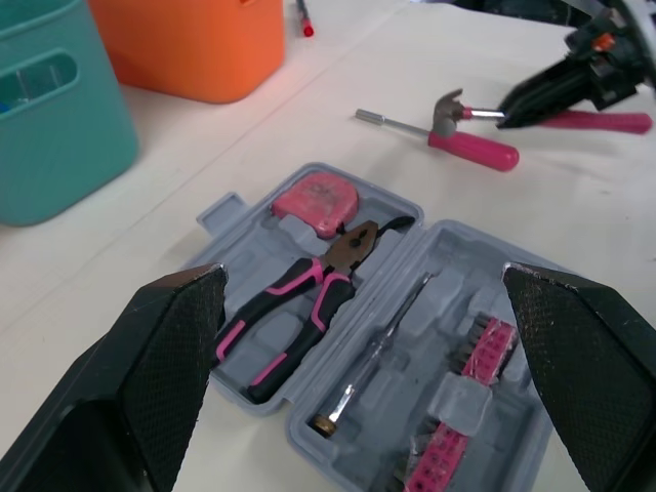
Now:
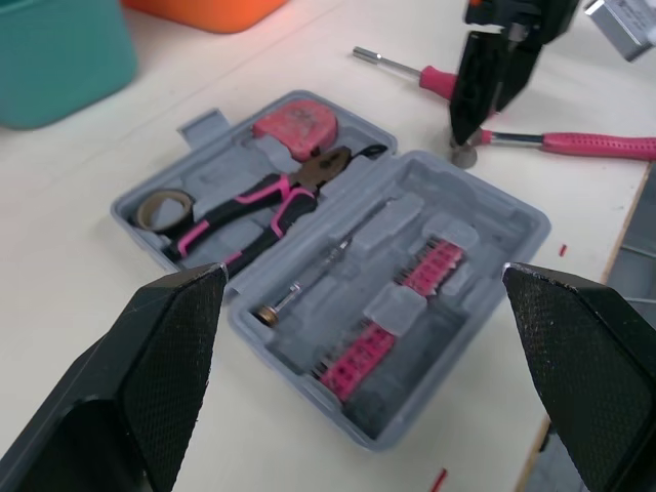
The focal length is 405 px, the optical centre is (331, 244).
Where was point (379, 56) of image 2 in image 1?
[383, 118]
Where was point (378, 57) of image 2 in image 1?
[383, 119]
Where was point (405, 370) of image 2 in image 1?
[483, 473]
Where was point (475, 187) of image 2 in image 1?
[510, 254]
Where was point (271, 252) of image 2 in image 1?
[318, 351]
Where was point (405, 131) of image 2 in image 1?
[428, 199]
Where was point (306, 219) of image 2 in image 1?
[348, 308]
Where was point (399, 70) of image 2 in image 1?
[404, 129]
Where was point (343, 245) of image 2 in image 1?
[390, 332]
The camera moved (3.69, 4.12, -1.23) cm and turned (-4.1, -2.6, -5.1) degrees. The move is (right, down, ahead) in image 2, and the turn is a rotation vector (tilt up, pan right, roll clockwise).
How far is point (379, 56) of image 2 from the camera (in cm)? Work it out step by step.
Match in image 1: (383, 118)
Lens distortion: small
Without the rotation = (383, 118) rotated by (4.1, 2.6, 5.1) degrees = (416, 91)
Shift in x = 416 − 379 = 37 px
Pixels from centre = 416 − 331 = 85 px
Depth = (focal length × move right − pixels from centre × move ahead) / shift = (405 × 3.69 − 85 × (-1.23)) / 37 = (1494.45 − (-104.55)) / 37 = 1599 / 37 = 43.2 cm
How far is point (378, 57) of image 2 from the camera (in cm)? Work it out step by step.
Match in image 1: (383, 119)
Lens distortion: small
Without the rotation = (383, 119) rotated by (4.1, 2.6, 5.1) degrees = (416, 92)
Shift in x = 416 − 378 = 38 px
Pixels from centre = 416 − 331 = 85 px
Depth = (focal length × move right − pixels from centre × move ahead) / shift = (405 × 3.69 − 85 × (-1.23)) / 38 = (1494.45 − (-104.55)) / 38 = 1599 / 38 = 42.1 cm
